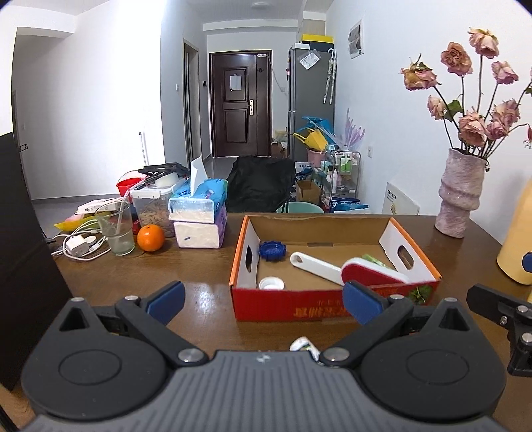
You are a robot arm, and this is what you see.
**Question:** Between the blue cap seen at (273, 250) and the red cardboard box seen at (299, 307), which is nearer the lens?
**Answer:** the red cardboard box

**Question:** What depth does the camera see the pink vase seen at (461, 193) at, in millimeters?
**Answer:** ~503 millimeters

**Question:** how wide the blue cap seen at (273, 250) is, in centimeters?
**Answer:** ~5.5 centimeters

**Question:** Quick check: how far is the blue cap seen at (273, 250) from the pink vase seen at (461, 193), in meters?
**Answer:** ~0.519 meters

